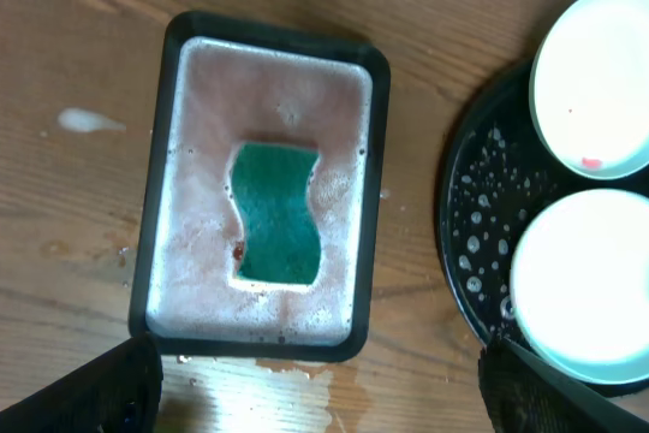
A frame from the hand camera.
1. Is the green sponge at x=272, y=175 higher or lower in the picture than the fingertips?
In the picture, the green sponge at x=272, y=175 appears higher than the fingertips.
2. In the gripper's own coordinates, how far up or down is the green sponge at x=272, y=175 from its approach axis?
It's 4.5 cm down in the gripper's frame.
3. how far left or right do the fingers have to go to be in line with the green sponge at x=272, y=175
4.2 cm left, roughly.
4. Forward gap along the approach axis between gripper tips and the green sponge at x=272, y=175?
I'd say 25.0 cm.
